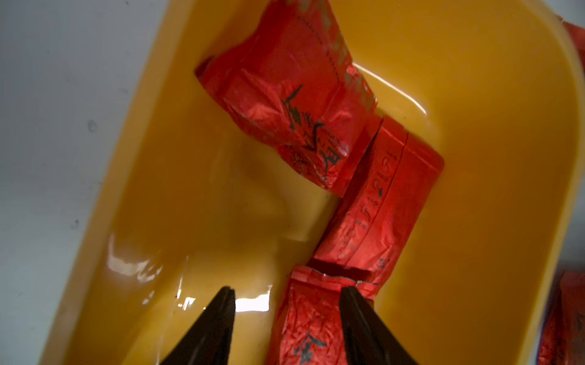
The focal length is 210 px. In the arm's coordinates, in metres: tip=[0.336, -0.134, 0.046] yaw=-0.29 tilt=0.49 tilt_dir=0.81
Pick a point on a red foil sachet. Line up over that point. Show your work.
Red foil sachet: pixel (287, 84)
Going straight down, the gripper lands at: (277, 264)
Error right in the image ≈ -0.003 m
Error up in the image ≈ 0.086 m
Image right, in the arm's axes = (cos(yaw), sin(yaw)) = (cos(-0.29), sin(-0.29)) = (0.958, -0.286)
Image up, in the arm's axes = (-sin(yaw), cos(yaw)) = (0.286, 0.958)
Move = error right × image right + error up × image up = -0.003 × (0.958, -0.286) + 0.086 × (0.286, 0.958) = (0.022, 0.083) m
New position = tip + move = (0.336, -0.134) + (0.022, 0.083) = (0.358, -0.051) m
Distance to move = √(0.022² + 0.083²) = 0.086 m
Lined up already (within 0.02 m)? 0.086 ≥ 0.02, so no
